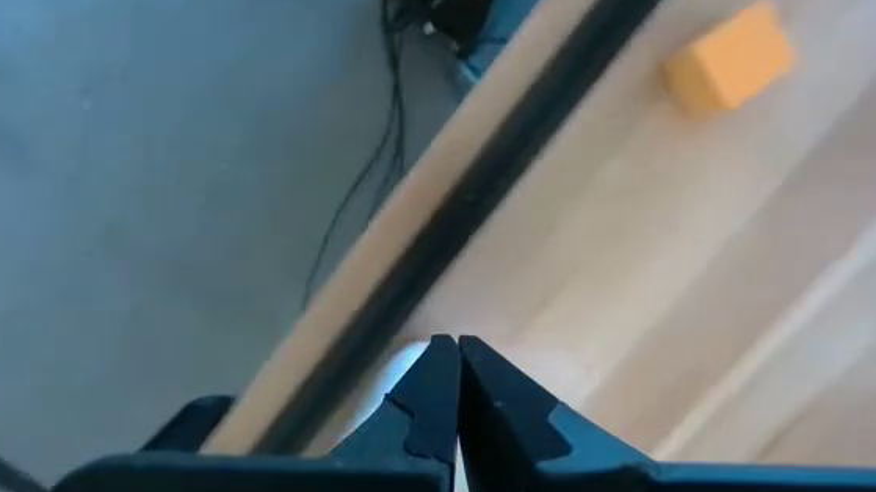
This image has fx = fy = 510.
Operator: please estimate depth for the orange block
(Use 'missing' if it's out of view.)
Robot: 19.7 cm.
